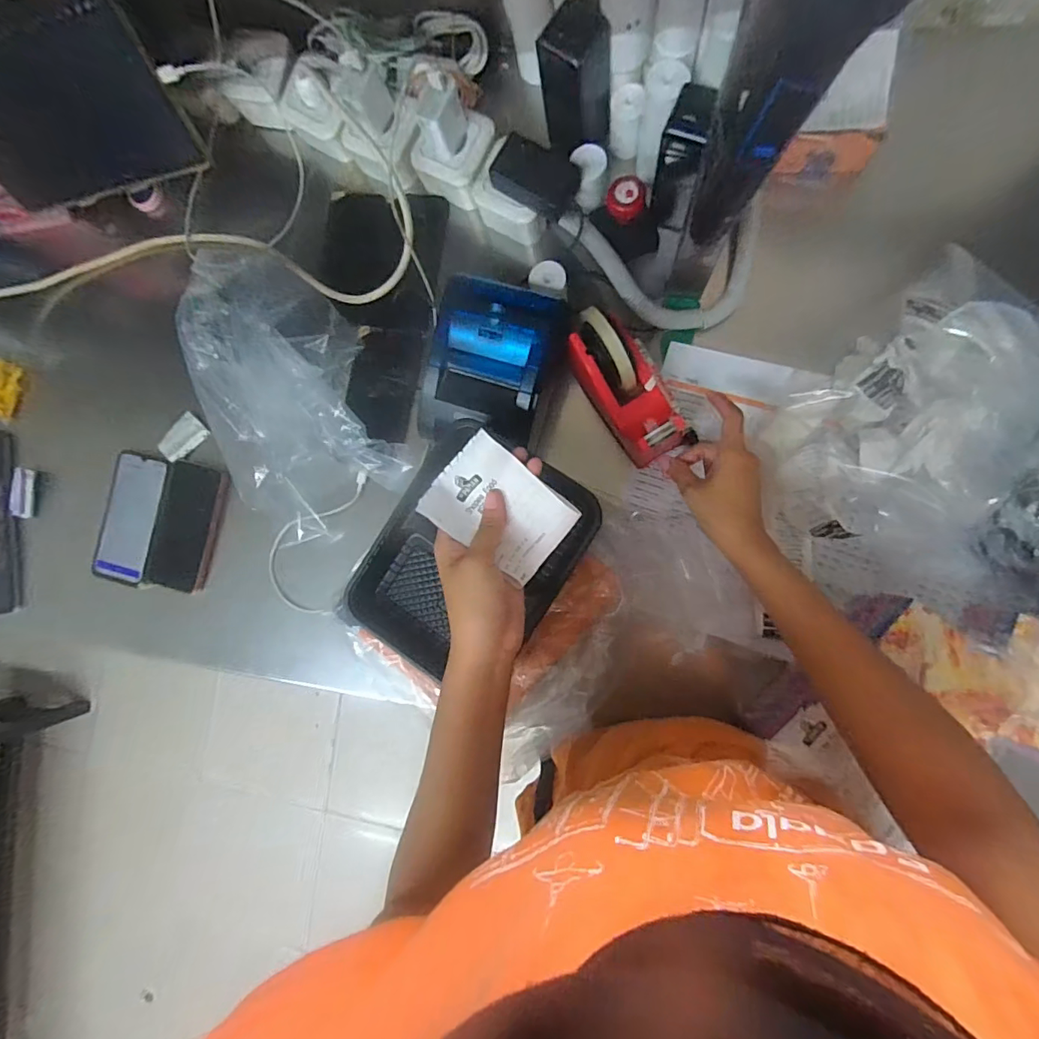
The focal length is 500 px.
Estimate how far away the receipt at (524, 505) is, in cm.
37.6
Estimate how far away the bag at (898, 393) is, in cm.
47.6
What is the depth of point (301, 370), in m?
0.543
